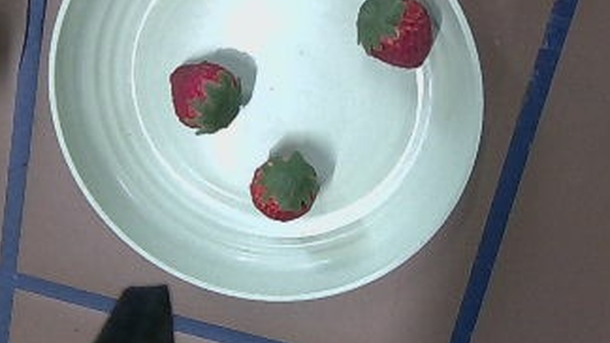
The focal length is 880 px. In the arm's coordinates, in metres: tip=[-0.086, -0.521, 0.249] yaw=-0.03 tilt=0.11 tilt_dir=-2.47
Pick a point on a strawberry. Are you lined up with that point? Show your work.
Strawberry: at (392, 19)
Spot straight below the gripper: (458, 30)
Offset right in the image ~ -0.027 m
Offset up in the image ~ 0.007 m
Image right, in the arm's axes = (cos(yaw), sin(yaw)) = (cos(-0.03), sin(-0.03)) = (1.000, -0.030)
Image up, in the arm's axes = (-sin(yaw), cos(yaw)) = (0.030, 1.000)
Move = offset right * image right + offset up * image up = -0.027 * (1.000, -0.030) + 0.007 * (0.030, 1.000) = (-0.027, 0.008) m
Goal = tip + move = (-0.086, -0.521) + (-0.027, 0.008) = (-0.113, -0.513) m
Distance to move = sqrt((-0.027)**2 + 0.008**2) = 0.028 m
Lined up (within 0.02 m)? 0.028 >= 0.02, so no
